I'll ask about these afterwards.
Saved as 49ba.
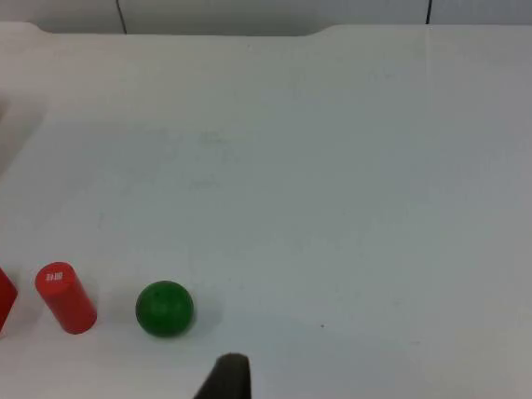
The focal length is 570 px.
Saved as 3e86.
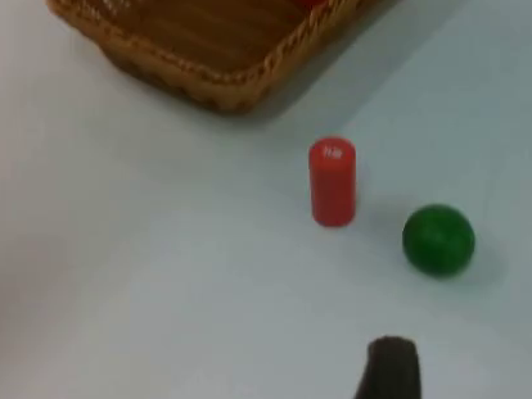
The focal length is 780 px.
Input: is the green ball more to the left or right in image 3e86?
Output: right
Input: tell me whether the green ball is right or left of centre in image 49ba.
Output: left
